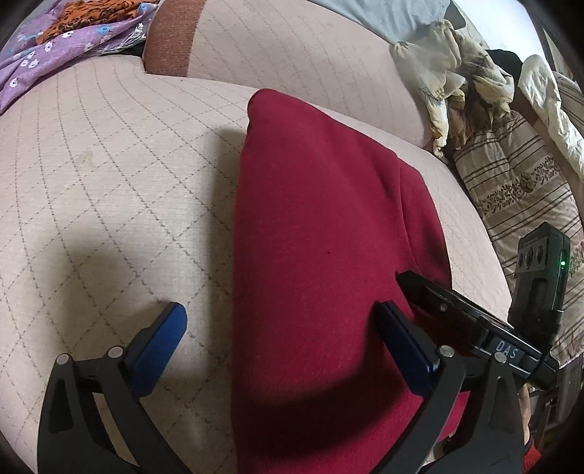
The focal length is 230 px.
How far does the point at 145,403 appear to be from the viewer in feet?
0.257

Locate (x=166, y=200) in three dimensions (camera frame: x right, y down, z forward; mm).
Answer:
(-82, -26, 147)

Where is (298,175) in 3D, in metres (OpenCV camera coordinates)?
(0.009, -0.032, 0.113)

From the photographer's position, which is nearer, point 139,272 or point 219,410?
point 219,410

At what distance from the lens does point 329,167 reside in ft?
0.428

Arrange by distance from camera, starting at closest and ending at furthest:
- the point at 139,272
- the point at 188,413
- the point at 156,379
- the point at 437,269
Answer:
1. the point at 156,379
2. the point at 188,413
3. the point at 139,272
4. the point at 437,269

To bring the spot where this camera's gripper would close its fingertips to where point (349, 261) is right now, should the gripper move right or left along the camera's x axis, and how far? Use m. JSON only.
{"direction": "right", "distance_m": 0.033}

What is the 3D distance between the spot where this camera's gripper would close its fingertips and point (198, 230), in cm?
6.9

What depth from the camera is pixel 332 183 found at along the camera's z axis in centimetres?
12.2

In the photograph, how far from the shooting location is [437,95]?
0.378m

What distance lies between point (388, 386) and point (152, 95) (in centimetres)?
36.1

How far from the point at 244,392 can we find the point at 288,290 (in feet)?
0.158

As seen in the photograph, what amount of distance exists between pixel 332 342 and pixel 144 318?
9.9cm

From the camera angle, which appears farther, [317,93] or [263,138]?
[317,93]

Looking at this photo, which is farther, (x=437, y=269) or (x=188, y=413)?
(x=437, y=269)

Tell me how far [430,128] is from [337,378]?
63.7 centimetres

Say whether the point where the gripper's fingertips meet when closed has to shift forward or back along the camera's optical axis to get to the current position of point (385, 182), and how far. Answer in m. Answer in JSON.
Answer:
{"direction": "forward", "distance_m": 0.025}

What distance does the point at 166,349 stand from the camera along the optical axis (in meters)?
0.080

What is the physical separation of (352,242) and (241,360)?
0.077m

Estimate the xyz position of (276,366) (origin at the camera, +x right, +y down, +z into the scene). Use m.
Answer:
(-0.001, 0.049, 0.076)

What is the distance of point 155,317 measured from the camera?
0.107 meters

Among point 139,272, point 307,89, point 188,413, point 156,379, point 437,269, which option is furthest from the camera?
point 307,89

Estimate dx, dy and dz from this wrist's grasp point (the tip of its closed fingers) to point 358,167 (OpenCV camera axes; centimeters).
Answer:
(5.7, -8.5, 2.0)

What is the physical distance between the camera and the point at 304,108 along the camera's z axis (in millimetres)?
152

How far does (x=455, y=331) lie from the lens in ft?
0.305

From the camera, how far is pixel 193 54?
261mm

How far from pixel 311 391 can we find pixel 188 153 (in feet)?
0.635
